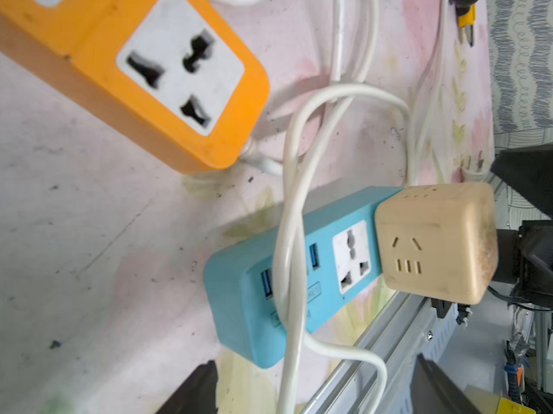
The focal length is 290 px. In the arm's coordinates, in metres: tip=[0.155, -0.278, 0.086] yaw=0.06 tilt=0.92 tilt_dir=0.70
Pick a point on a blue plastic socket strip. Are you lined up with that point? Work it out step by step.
Blue plastic socket strip: at (239, 295)
Where the gripper would land if lowered vertically: (236, 338)
Error right in the picture: about -0.004 m
Error up in the picture: about 0.019 m
Picture right, in the arm's axes = (cos(yaw), sin(yaw)) = (cos(0.06), sin(0.06)) = (0.998, 0.060)
Picture up, in the arm's axes = (-sin(yaw), cos(yaw)) = (-0.060, 0.998)
Move = error right * picture right + error up * picture up = -0.004 * (0.998, 0.060) + 0.019 * (-0.060, 0.998) = (-0.005, 0.019) m
Goal = tip + move = (0.155, -0.278) + (-0.005, 0.019) = (0.150, -0.259) m
Length of the move = sqrt((-0.005)^2 + 0.019^2) = 0.01965 m
Lined up (within 0.02 m)? 0.01965 < 0.02, so yes
